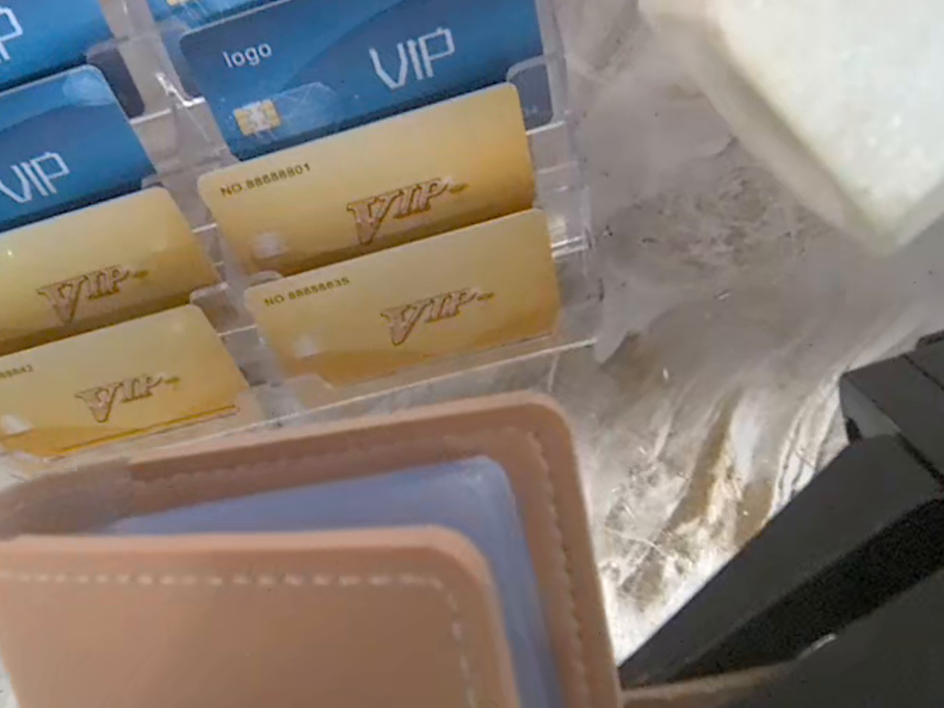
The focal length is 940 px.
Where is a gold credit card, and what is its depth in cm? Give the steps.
Position in the image: (434, 170)
Endpoints: (222, 229), (528, 142)
Span in the image = sqrt((528 - 222)**2 + (229 - 142)**2) = 318 px
Actual span ~ 8.5 cm
Distance from the camera = focal length * actual span / span in the image = 940 * 8.5 / 318 = 25.1 cm
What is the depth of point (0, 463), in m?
0.328
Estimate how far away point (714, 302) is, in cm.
28.5
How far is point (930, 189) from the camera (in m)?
0.080
